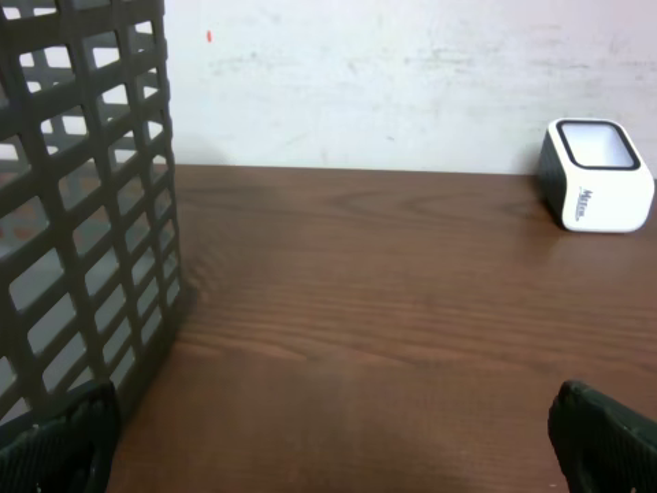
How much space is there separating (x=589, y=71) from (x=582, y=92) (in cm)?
2.4

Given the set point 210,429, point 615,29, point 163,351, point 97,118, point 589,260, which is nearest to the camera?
point 97,118

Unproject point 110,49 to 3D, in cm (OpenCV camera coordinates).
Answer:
(-10.3, -9.2, 20.8)

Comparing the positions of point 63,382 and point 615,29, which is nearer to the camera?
point 63,382

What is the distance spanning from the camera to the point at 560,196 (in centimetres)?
46.8

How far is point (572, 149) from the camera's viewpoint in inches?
18.45

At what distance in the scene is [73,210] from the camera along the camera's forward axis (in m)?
0.180

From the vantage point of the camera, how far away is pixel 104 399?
9.4cm

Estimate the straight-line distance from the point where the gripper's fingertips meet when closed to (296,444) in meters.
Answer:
0.189

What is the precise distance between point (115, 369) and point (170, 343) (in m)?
0.089

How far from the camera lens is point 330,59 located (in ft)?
1.781

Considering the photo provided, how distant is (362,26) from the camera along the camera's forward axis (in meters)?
0.520

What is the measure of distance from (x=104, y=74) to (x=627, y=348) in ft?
1.243

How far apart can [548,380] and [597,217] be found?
232 mm

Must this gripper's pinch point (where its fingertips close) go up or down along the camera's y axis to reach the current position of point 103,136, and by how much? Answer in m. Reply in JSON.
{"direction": "up", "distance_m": 0.083}

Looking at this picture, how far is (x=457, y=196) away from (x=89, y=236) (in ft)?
1.411

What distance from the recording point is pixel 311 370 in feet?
1.022

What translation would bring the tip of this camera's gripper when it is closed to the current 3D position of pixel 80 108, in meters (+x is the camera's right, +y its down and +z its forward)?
(-0.102, -0.091, 0.087)

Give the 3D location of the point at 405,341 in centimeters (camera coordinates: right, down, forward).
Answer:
(5.8, 7.2, 33.5)

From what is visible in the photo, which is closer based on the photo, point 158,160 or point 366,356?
point 158,160

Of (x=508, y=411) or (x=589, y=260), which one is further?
(x=589, y=260)

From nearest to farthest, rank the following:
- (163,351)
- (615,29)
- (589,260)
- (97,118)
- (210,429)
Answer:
(97,118) → (210,429) → (163,351) → (589,260) → (615,29)

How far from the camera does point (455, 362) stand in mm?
317

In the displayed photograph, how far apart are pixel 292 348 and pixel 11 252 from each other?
209mm

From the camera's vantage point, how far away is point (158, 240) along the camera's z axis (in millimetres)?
267

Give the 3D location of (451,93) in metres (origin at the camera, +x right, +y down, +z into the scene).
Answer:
(0.152, -0.190, 0.550)

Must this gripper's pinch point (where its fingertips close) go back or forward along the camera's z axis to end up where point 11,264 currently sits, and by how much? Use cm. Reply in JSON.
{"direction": "forward", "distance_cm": 5.6}
